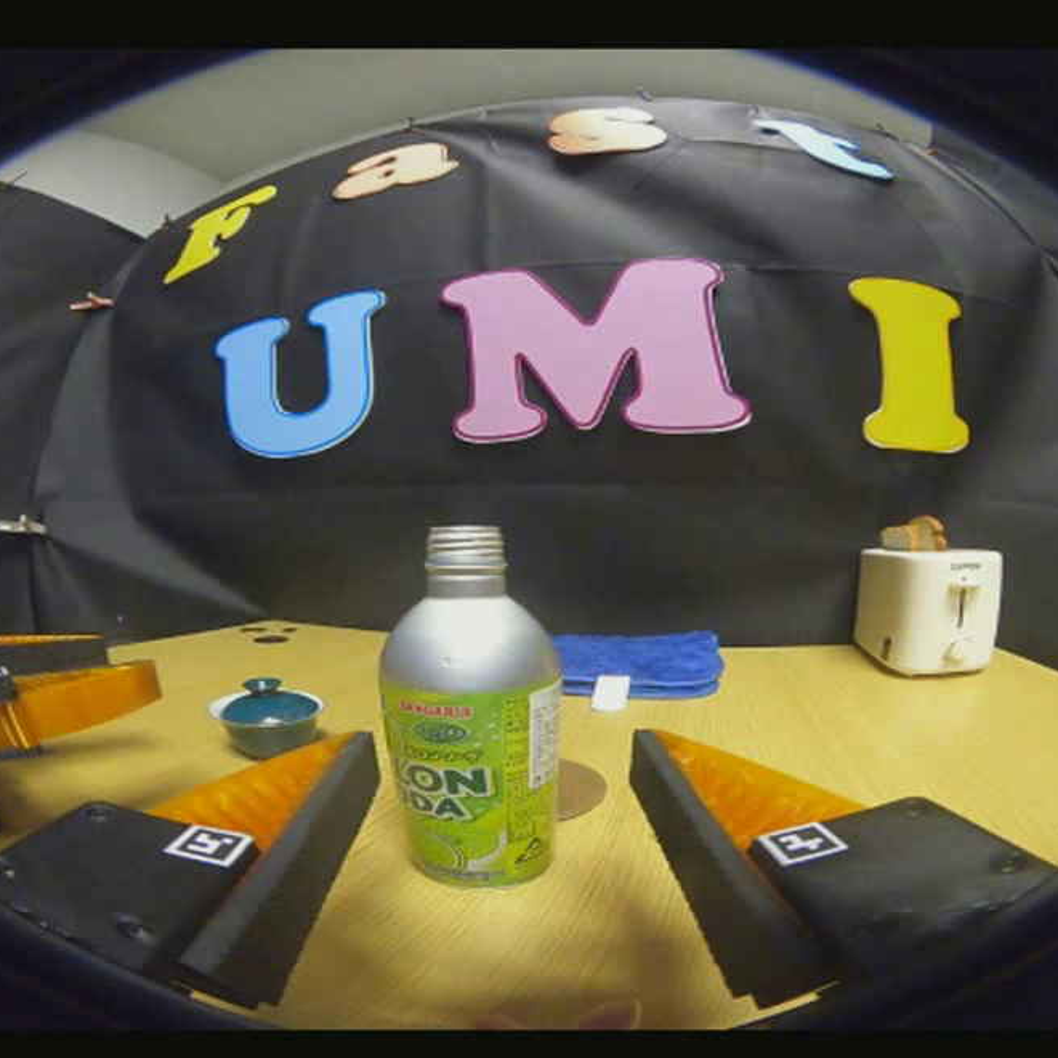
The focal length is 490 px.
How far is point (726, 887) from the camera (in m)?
0.065
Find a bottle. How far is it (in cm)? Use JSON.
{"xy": [470, 717], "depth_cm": 17.9}
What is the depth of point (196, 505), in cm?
69.8
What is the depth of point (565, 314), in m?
0.536
